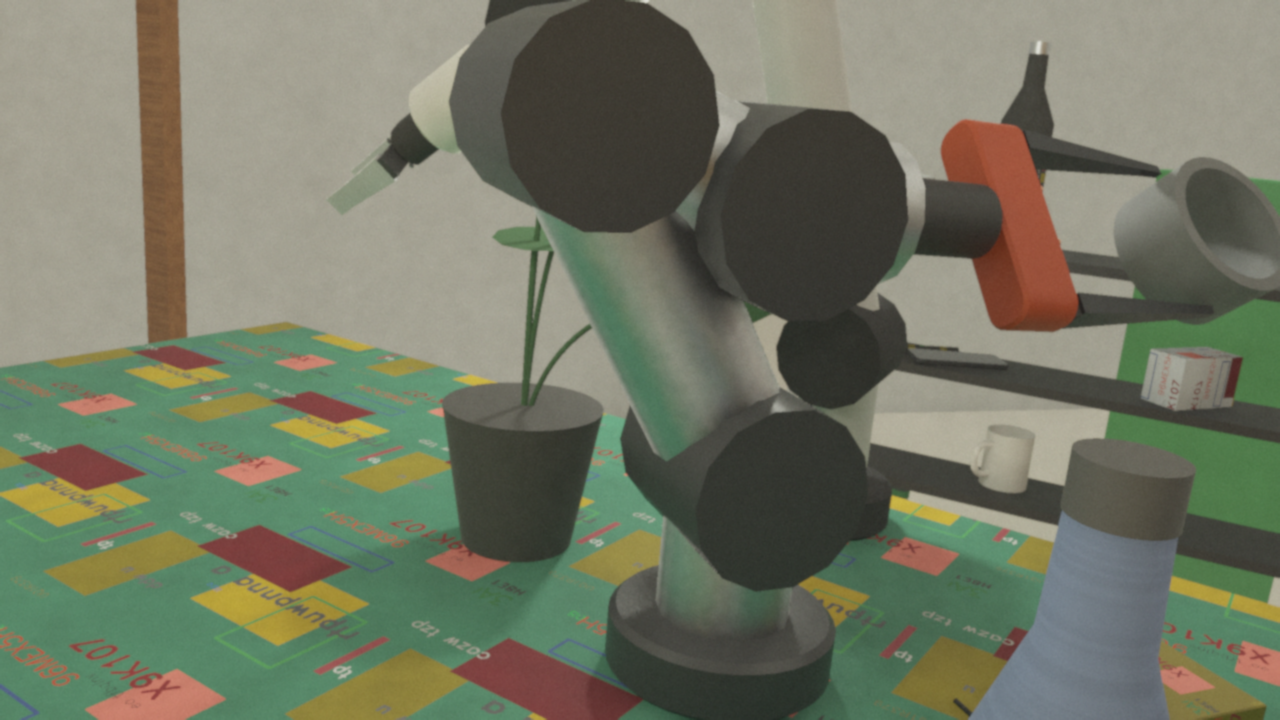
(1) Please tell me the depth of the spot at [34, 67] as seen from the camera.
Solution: ~294 cm
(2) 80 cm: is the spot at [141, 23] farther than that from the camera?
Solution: yes
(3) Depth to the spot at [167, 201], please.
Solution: ~199 cm
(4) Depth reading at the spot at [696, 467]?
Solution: ~52 cm
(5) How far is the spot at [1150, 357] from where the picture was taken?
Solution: ~152 cm
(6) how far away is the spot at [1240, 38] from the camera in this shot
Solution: ~414 cm
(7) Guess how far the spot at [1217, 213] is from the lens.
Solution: ~68 cm
